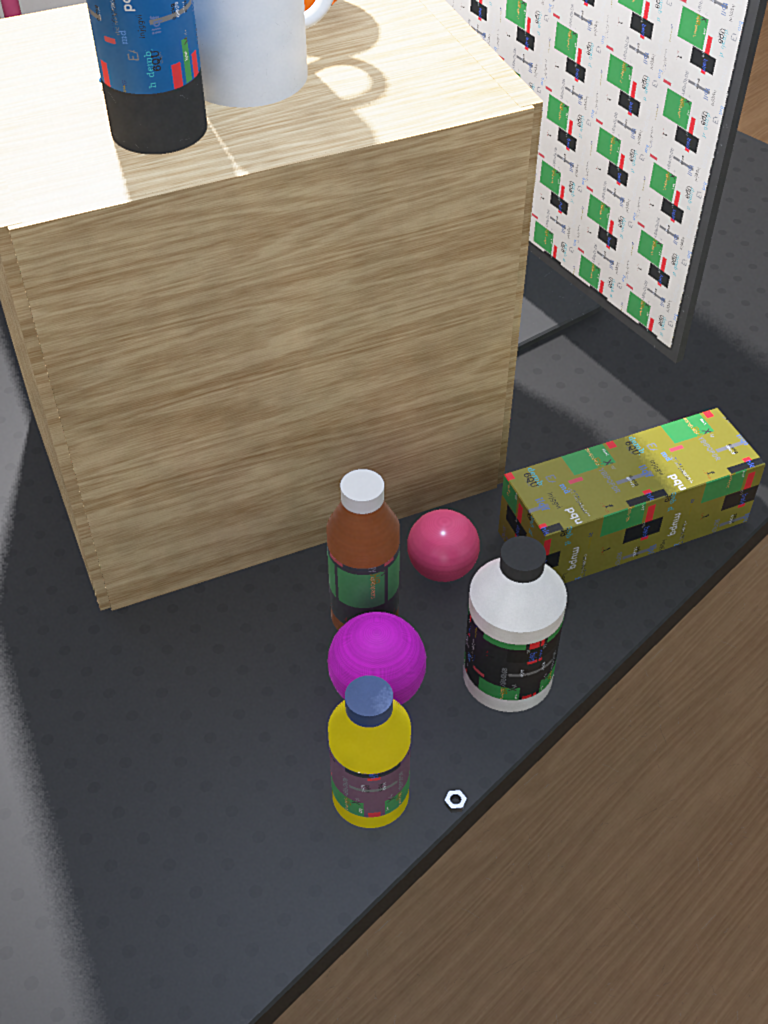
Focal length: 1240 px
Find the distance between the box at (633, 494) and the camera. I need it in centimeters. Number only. 95.0
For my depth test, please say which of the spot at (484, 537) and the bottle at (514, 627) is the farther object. spot at (484, 537)
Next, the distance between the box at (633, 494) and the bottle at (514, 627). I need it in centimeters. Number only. 18.4
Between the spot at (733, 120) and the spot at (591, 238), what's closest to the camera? spot at (733, 120)
